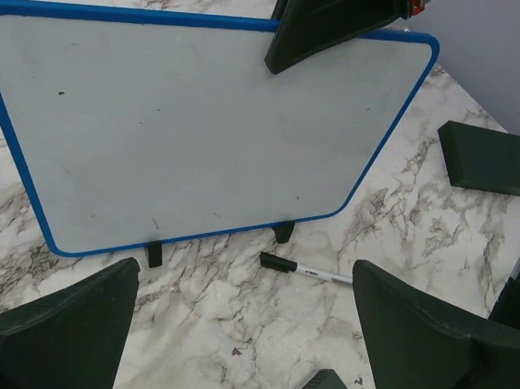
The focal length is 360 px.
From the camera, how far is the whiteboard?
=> 24.1 cm
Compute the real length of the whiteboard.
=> 29.6 cm
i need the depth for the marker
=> 38.7 cm
